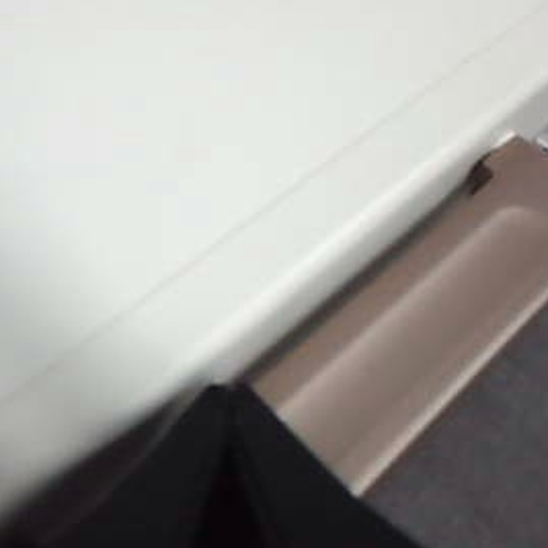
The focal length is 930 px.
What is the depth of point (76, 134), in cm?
15.0
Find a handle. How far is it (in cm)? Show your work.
Location: (450, 300)
Endpoints: (401, 257), (495, 354)
Size in the image = sqrt((495 - 401)**2 + (354 - 257)**2) = 135 px
Actual size ~ 2.3 cm
Depth = focal length * actual size / size in the image = 930 * 2.3 / 135 = 15.8 cm
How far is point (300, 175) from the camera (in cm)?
15.0
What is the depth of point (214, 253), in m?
0.139
